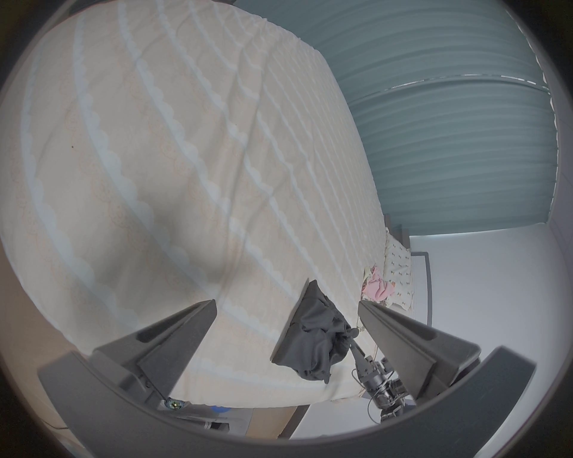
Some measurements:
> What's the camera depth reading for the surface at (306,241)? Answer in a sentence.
The surface at (306,241) lies at roughly 30.4 centimeters from the camera.
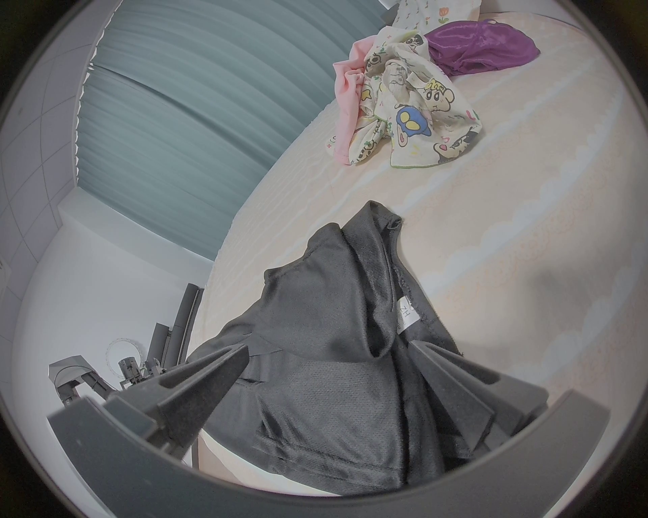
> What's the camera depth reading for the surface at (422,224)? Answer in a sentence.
The surface at (422,224) lies at roughly 12.9 centimeters from the camera.
